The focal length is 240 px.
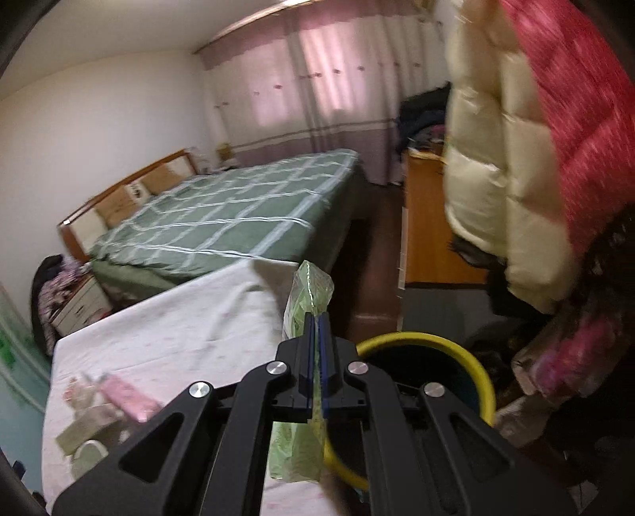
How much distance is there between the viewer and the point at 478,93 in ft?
0.601

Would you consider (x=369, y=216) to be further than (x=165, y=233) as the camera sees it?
Yes

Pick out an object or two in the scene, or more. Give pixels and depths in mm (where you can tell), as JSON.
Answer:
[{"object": "yellow-rimmed bin", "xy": [476, 357]}, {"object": "green plastic bag", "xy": [305, 301], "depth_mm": 133}, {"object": "wooden cabinet", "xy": [424, 230], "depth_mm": 780}]

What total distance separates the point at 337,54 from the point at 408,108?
1050 millimetres

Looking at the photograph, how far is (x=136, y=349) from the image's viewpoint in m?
0.339

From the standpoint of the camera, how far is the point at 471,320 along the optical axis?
0.592m

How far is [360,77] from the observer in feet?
7.018

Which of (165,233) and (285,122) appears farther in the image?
(285,122)

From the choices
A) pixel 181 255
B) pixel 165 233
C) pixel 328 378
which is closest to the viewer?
pixel 328 378

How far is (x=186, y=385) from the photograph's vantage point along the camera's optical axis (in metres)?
0.274

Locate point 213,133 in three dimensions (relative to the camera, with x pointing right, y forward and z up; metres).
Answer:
(-1.516, 3.079, 1.900)

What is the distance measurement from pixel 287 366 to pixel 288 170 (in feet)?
6.357

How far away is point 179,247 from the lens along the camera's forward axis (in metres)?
1.109

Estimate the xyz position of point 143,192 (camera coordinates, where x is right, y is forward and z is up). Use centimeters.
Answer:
(-187.4, 212.1, 74.1)

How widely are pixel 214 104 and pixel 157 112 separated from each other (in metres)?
0.927

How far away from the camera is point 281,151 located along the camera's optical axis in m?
2.961

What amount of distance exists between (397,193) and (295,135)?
1.461 metres

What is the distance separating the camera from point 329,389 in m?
0.073
